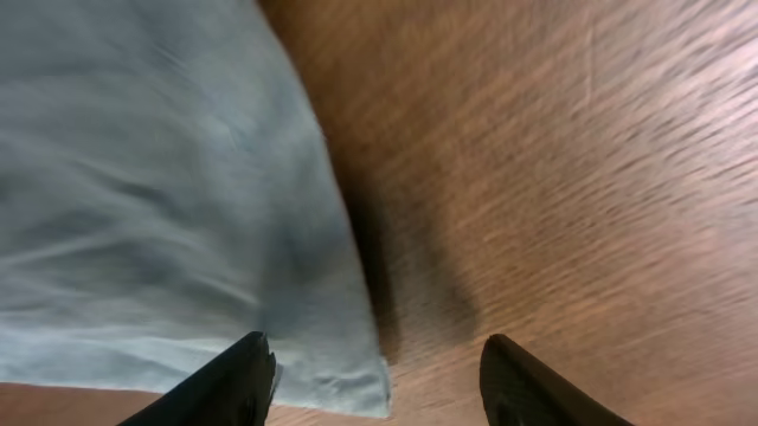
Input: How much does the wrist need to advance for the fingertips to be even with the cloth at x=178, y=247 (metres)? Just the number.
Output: 0.009
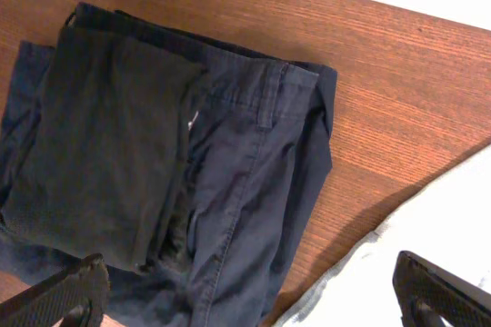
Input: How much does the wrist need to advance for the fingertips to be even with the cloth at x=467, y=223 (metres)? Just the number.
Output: 0.122
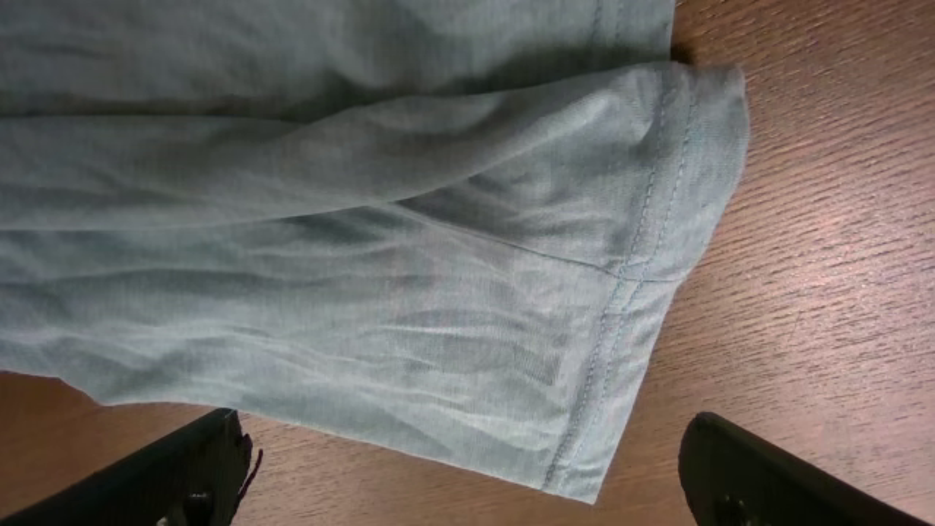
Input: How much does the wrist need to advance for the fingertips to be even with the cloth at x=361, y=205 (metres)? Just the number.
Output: 0.080
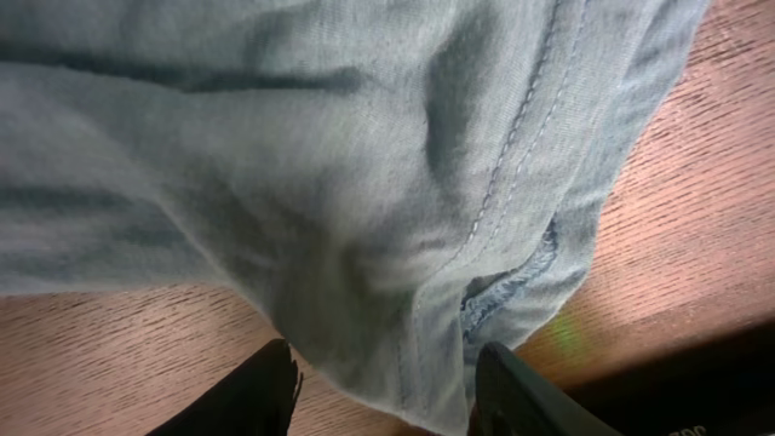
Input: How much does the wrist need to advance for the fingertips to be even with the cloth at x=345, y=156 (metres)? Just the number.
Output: 0.012
